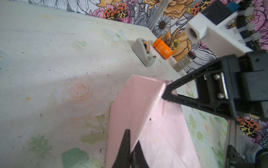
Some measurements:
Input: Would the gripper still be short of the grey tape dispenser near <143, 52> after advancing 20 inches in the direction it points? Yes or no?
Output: no
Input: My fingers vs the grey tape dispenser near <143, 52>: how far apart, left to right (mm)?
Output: right: 59 millimetres
